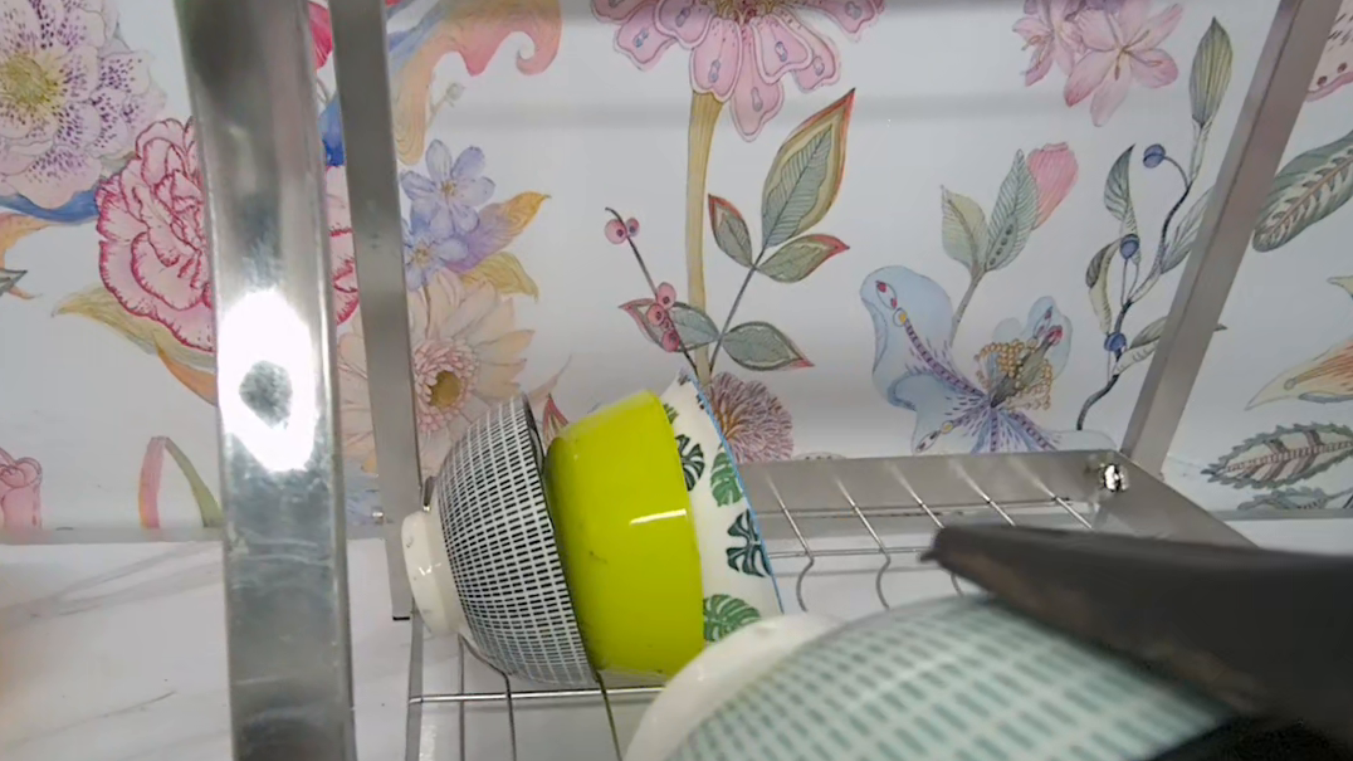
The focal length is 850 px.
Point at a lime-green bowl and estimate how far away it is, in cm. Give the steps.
Pixel: (614, 483)
Opposite edges: (560, 555), (692, 526)
Span in pixels = √((692 − 560)² + (555 − 526)²) = 135 px
Actual span ≈ 4.7 cm
Depth = focal length × actual span ÷ span in pixels = 850 × 4.7 ÷ 135 = 29.6 cm
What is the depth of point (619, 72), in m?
0.45
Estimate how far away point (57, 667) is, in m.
0.40
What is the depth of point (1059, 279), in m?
0.52
